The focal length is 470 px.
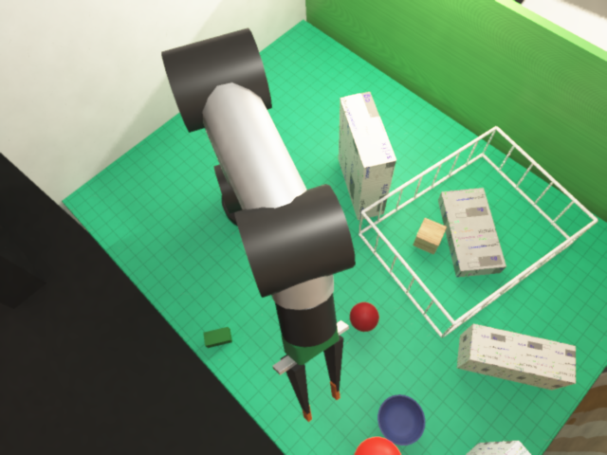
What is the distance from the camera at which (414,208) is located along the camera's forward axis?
1.024 meters

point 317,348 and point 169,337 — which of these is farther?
point 169,337

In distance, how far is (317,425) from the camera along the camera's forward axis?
0.846 meters

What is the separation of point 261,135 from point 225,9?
26.32 inches

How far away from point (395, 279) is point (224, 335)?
14.04 inches

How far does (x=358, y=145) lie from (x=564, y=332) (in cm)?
53.1

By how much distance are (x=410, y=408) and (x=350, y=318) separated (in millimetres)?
190

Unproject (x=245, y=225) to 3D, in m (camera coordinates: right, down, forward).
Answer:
(-0.062, -0.003, 0.498)

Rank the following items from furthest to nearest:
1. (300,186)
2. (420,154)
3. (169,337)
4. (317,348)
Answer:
(169,337), (420,154), (317,348), (300,186)

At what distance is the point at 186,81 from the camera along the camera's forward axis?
54.5 cm

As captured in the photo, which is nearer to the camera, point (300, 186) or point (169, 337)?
point (300, 186)

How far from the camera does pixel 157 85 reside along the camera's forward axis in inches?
41.95

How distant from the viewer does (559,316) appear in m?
0.908

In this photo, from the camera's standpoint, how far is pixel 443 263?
96.7 centimetres

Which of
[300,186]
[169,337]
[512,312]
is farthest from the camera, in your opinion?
[169,337]

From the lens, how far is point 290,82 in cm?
119.5

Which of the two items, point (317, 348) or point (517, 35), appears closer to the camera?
point (317, 348)

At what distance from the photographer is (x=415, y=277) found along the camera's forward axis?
2.777ft

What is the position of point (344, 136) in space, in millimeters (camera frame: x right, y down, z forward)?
(83, -184, 941)

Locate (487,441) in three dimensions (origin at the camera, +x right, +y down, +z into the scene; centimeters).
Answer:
(32.3, 37.5, 82.1)

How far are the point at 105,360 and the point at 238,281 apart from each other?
80.8 cm

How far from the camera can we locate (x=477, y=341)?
80.4 centimetres

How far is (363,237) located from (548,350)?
1.302 ft
